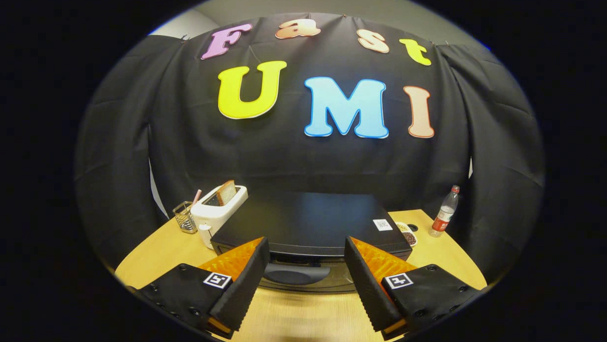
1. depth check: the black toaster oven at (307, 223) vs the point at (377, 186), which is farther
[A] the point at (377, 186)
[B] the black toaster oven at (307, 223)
[A]
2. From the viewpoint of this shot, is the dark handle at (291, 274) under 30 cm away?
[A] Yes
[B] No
[A]
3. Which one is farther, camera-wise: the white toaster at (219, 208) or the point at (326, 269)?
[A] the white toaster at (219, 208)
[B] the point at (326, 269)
[A]
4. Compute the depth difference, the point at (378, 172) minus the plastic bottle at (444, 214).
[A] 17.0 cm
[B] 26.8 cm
[B]
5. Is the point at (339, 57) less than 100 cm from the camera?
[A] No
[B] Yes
[B]
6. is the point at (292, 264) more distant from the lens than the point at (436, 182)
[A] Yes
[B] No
[B]
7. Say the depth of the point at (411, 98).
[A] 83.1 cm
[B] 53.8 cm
[B]
